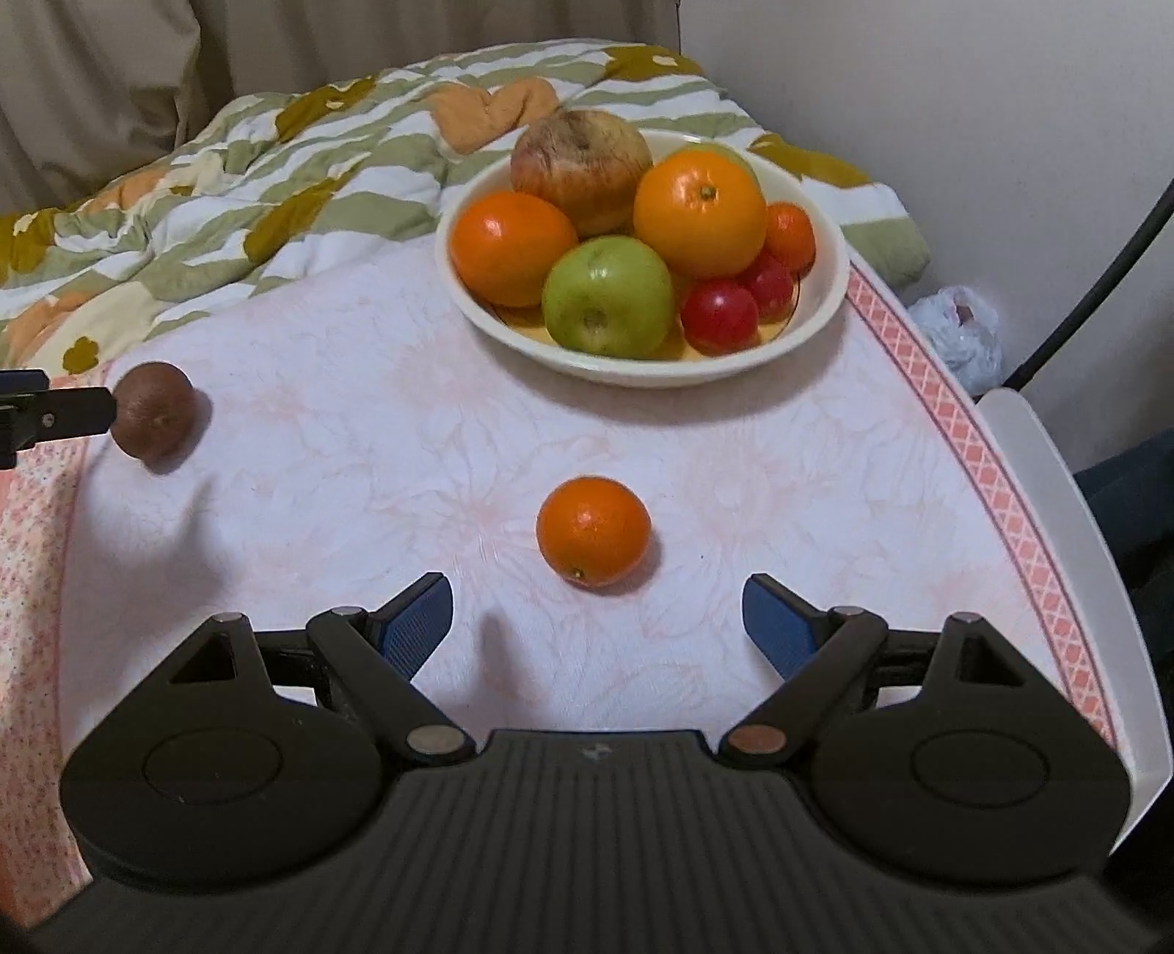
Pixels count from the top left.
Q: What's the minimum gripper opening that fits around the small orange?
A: ~37mm
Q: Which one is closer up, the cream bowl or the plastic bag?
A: The cream bowl
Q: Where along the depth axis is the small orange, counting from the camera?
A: ~167mm
